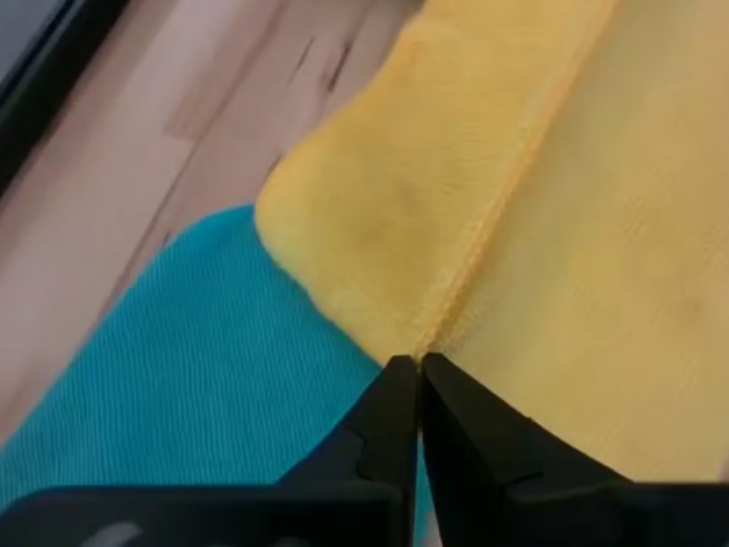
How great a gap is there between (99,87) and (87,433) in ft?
0.59

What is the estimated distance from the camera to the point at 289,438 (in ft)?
0.59

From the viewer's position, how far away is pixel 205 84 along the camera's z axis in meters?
0.26

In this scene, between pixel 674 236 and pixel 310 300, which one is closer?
pixel 674 236

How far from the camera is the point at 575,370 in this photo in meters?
0.16

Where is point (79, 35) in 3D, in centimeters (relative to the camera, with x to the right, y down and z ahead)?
(-15.0, -12.5, 28.1)

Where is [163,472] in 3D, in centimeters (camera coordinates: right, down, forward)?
(-7.2, 7.1, 18.6)

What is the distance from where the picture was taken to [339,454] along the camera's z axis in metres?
0.07

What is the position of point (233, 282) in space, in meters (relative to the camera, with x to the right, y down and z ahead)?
(-0.052, 0.004, 0.209)

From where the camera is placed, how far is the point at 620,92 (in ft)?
0.60

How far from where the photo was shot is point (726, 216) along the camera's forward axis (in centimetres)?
16.8

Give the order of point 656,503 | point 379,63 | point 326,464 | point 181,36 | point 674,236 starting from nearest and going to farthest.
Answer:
point 656,503 < point 326,464 < point 674,236 < point 379,63 < point 181,36

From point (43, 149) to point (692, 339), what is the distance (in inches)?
11.73

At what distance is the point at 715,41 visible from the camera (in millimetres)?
187

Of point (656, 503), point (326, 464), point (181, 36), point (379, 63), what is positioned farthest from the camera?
point (181, 36)

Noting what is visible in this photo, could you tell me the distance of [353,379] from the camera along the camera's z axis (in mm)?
183

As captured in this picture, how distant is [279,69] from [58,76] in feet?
0.40

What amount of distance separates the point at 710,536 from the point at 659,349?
5.51 inches

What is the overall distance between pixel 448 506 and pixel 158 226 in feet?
0.64

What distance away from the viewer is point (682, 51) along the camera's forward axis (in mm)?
186

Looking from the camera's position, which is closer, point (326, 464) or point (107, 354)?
point (326, 464)

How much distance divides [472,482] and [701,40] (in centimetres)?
19.3
